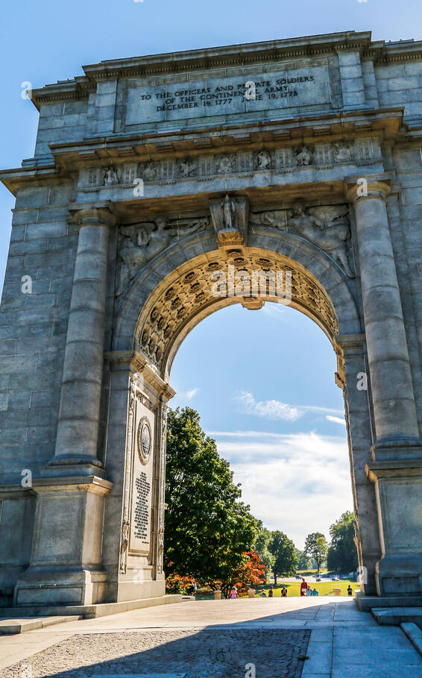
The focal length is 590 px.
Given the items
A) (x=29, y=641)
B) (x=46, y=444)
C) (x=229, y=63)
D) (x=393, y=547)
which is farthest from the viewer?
(x=229, y=63)

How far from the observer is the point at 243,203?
18866 millimetres

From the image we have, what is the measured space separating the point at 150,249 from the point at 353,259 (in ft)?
22.1

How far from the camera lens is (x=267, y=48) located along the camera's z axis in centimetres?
2045

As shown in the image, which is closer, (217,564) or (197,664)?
(197,664)

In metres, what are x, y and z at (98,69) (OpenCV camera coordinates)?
(-4.10, -9.90, 21.53)

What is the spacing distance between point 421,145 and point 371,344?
755 cm

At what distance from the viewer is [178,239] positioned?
64.9 feet

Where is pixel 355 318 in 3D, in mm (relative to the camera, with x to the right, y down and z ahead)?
(4314, -616, 17263)

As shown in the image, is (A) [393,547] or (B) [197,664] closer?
(B) [197,664]

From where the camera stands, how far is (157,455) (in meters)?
21.5

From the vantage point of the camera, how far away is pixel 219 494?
40588mm

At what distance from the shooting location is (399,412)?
14.8m

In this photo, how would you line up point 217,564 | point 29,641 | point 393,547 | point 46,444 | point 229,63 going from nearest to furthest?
point 29,641 < point 393,547 < point 46,444 < point 229,63 < point 217,564

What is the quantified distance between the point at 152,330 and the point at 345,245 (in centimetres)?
723

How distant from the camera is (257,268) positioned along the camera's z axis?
2069 cm

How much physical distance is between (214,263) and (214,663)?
1385cm

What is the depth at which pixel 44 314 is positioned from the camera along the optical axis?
63.3 feet

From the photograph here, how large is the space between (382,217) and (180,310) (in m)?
8.51

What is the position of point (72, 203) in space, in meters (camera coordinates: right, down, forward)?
(-4.66, -4.61, 20.06)

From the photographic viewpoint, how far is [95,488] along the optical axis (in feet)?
52.6

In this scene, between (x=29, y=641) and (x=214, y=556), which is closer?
(x=29, y=641)

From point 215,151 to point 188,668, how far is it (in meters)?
15.4
